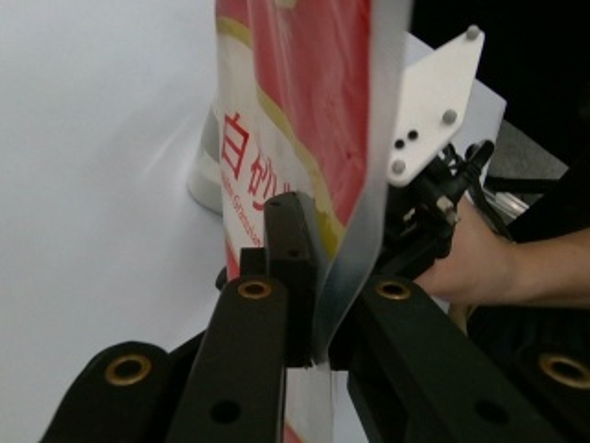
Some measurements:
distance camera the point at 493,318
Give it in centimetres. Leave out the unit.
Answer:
38.6
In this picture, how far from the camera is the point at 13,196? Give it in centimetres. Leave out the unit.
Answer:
26.8
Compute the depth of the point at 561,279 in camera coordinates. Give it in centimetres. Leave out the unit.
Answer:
29.4
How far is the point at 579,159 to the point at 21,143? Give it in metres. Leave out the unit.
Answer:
0.594
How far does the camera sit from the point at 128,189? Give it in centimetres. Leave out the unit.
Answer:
30.3
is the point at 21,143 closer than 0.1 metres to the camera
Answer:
No.
